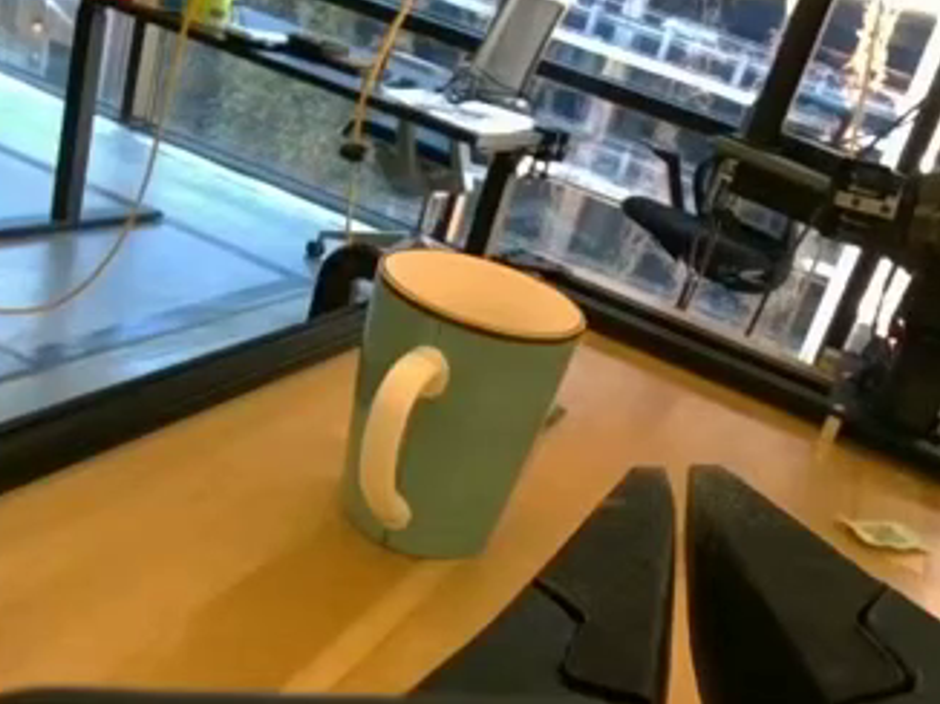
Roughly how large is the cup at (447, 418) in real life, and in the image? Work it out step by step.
Actual size ≈ 13.6 cm
Opposite edges: (409, 551), (492, 263)
Apparent size = √((492 − 409)² + (551 − 263)²) = 300 px
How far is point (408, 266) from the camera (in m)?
0.41
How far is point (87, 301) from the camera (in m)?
2.48
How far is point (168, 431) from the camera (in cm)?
44.9
